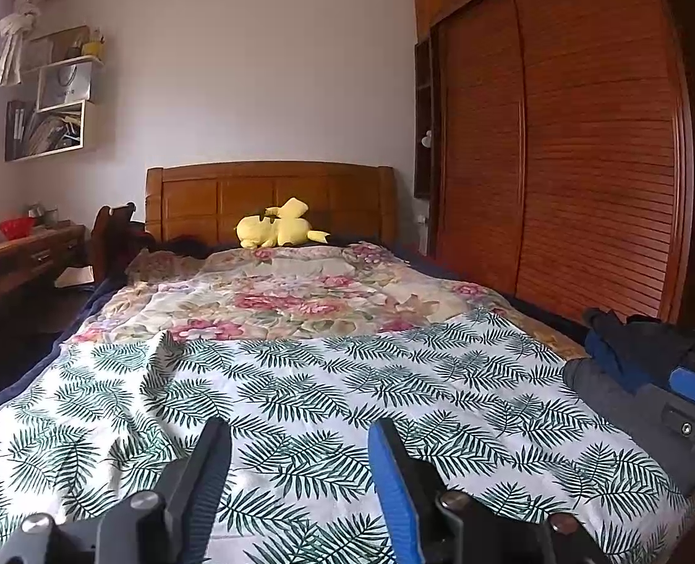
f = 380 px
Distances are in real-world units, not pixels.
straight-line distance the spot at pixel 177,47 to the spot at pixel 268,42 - 55 centimetres
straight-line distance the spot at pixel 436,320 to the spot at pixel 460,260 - 82 centimetres
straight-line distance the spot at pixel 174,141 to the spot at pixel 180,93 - 30 centimetres
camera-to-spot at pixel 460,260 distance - 181 centimetres
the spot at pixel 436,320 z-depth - 108 centimetres
